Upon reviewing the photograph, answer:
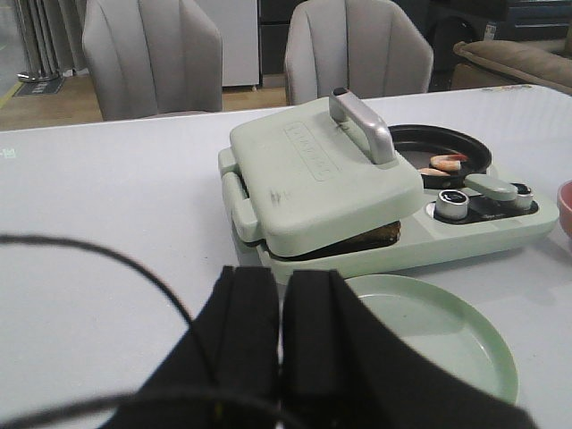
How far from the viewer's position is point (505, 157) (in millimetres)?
751

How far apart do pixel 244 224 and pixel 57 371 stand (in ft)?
0.67

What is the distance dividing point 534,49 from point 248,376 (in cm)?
187.4

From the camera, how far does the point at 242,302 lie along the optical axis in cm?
9.5

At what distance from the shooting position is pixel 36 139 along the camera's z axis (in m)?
0.80

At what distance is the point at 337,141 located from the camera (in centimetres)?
49.9

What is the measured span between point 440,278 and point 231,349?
1.466 feet

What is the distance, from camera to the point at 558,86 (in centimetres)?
147.0

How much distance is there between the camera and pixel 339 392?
7.6cm

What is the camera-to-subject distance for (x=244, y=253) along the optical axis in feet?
1.70

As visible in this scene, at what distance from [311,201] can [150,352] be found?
202 millimetres

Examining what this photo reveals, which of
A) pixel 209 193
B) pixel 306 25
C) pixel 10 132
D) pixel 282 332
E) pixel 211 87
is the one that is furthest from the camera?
pixel 211 87

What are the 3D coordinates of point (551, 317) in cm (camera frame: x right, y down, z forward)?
(26.3, 12.2, 43.9)

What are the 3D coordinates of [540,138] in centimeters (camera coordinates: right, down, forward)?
(47.1, -10.5, 82.2)

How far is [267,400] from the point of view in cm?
7.1

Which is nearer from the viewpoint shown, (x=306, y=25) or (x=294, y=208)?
(x=294, y=208)

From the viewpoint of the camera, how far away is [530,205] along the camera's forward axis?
0.50 m

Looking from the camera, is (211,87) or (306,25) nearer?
(306,25)

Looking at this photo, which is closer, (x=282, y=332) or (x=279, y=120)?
(x=282, y=332)

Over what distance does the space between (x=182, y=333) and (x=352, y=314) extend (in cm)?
36.6

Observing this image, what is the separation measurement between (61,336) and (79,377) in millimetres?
56

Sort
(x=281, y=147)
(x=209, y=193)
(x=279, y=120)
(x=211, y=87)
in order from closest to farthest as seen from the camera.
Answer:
(x=281, y=147) → (x=279, y=120) → (x=209, y=193) → (x=211, y=87)

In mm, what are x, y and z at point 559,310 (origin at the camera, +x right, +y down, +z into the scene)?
(276, 117, 448)
